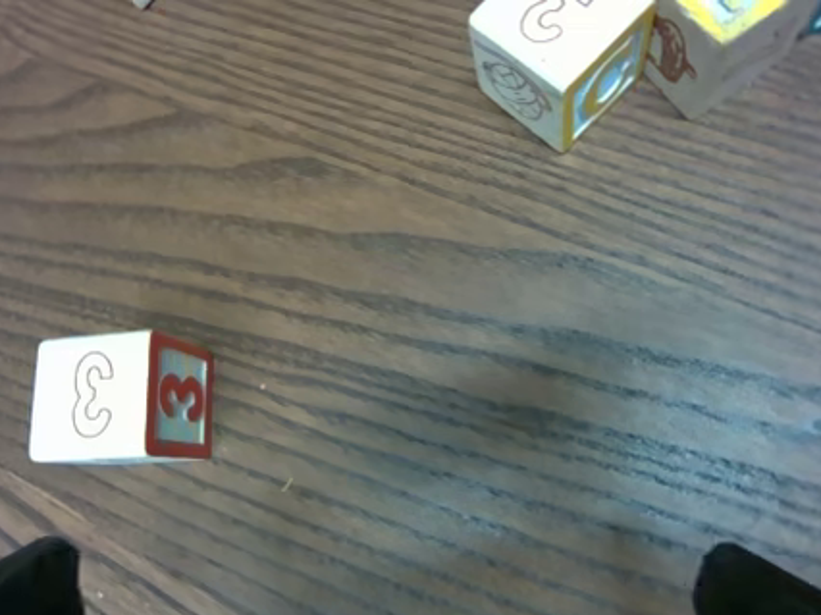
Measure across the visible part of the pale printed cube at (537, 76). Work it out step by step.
Actual span ~ 4.0 cm
Edge pixels: (476, 76), (638, 76)
Span in the image = 638 - 476 = 162 px
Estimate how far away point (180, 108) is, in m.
0.193
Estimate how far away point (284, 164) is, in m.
0.181
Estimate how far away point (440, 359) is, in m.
0.159
